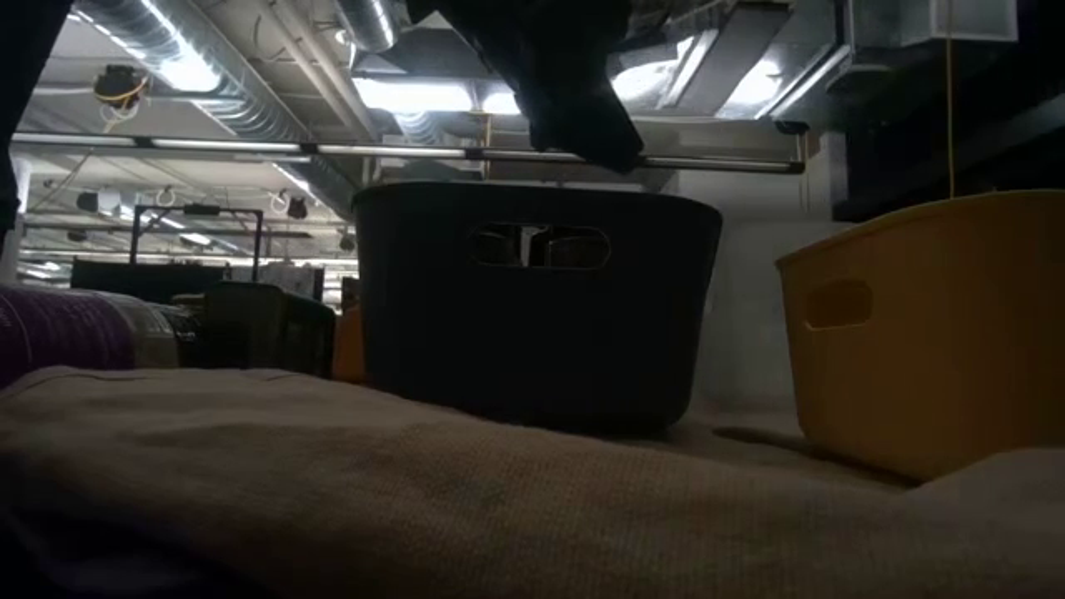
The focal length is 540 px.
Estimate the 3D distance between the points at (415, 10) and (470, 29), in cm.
5.0
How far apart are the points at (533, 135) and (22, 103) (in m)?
0.387
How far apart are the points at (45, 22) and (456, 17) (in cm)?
30.4
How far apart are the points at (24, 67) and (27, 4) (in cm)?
4.4
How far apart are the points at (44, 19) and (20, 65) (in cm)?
3.9
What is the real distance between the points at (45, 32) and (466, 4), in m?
0.315
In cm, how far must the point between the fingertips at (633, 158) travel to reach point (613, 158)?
2.3
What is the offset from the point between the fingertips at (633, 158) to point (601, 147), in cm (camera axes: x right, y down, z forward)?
-2.1, -1.5, 2.2
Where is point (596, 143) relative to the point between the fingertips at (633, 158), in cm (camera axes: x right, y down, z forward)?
-2.5, -1.8, 2.4
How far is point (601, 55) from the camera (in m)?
0.373
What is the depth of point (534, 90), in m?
0.436
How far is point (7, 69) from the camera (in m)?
0.386
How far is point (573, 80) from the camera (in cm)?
37.7
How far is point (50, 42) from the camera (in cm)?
41.1
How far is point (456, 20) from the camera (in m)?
0.415
